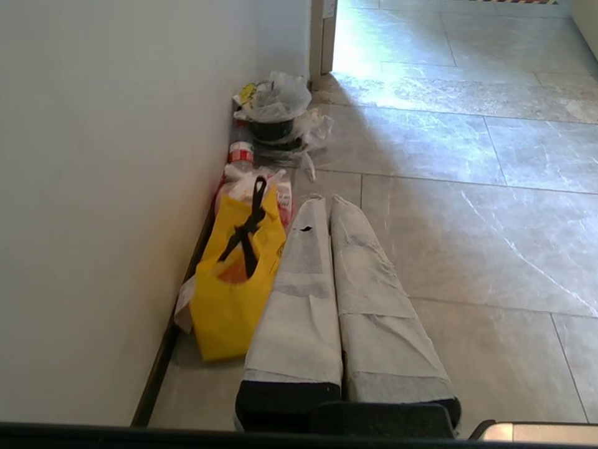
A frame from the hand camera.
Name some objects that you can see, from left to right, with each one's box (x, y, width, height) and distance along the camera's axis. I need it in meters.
yellow bag: [190, 177, 96, 184], 0.701 m
white plastic bag: [214, 164, 80, 64], 0.940 m
plastic bottle: [228, 120, 26, 53], 1.120 m
white plastic bag: [234, 72, 77, 51], 1.113 m
white plastic bag: [257, 109, 77, 72], 1.202 m
door: [310, 0, 28, 84], 1.409 m

